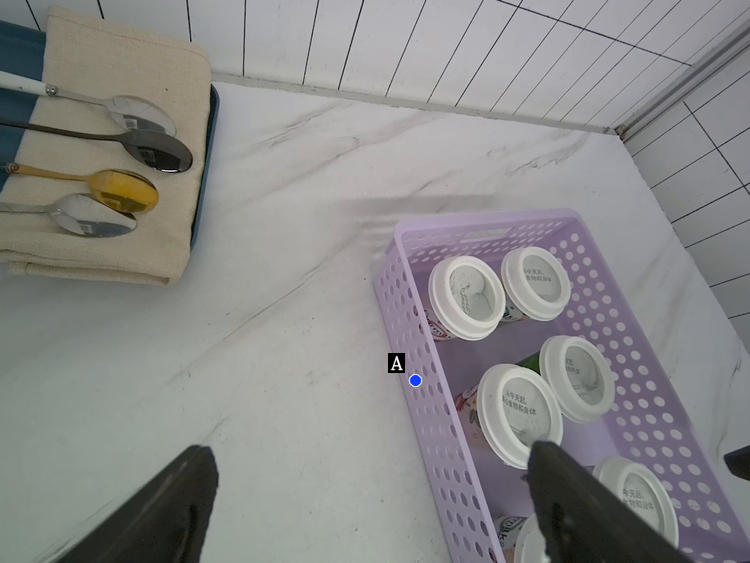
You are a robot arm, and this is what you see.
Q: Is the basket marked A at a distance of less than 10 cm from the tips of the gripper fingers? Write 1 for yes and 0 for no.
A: 0
